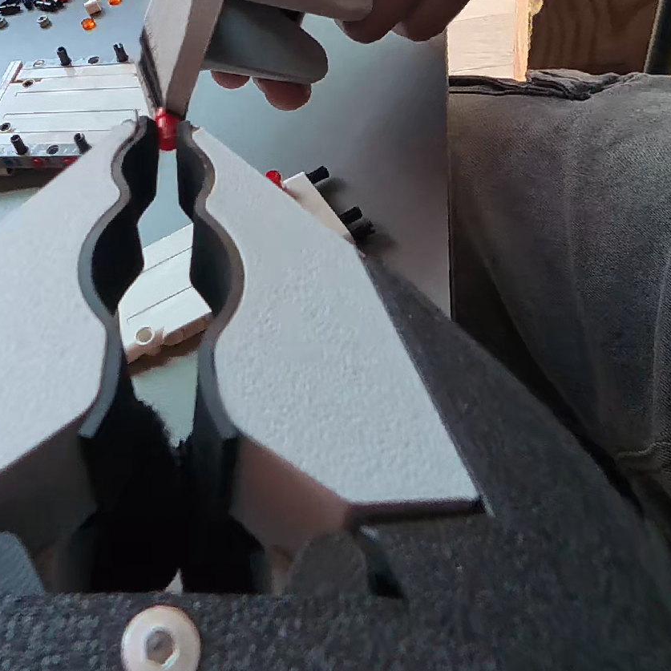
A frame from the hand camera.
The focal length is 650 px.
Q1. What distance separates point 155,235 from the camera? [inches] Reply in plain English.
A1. The distance from the camera to point 155,235 is 9.5 in.

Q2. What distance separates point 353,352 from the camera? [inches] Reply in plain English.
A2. The distance from the camera to point 353,352 is 3.4 in.

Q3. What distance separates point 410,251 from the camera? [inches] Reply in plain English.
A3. The distance from the camera to point 410,251 is 8.7 in.

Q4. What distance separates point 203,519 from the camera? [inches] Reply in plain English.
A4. The distance from the camera to point 203,519 is 7.2 in.

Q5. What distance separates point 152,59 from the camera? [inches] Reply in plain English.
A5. The distance from the camera to point 152,59 is 5.6 in.

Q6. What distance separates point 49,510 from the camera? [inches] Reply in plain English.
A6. The distance from the camera to point 49,510 is 2.7 in.

